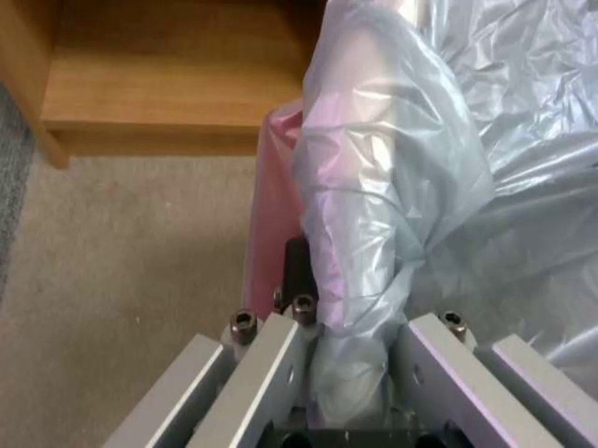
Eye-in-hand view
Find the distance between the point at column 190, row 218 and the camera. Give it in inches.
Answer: Around 16.7 in
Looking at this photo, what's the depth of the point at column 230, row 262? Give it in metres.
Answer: Around 0.417 m
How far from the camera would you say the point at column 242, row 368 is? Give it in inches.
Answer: Around 3.1 in
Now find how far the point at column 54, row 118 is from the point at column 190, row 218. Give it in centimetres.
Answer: Around 17.4 cm
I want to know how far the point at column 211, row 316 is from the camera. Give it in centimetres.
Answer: Around 38.6 cm
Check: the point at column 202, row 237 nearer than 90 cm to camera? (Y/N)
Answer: Y
